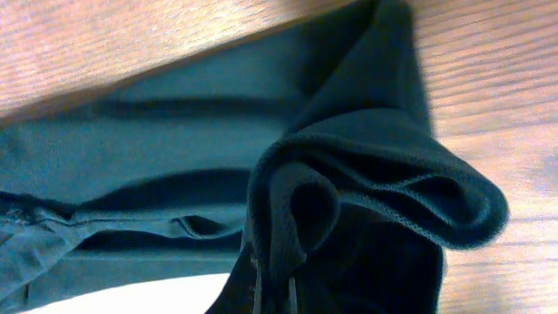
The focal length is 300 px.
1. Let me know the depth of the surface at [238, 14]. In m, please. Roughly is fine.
0.17 meters
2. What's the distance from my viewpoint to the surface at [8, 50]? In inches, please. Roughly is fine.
8 inches
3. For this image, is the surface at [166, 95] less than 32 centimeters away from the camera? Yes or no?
yes
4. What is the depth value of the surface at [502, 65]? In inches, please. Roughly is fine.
7 inches
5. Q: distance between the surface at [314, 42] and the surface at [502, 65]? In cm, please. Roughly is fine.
11 centimeters
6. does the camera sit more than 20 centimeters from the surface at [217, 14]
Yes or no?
no
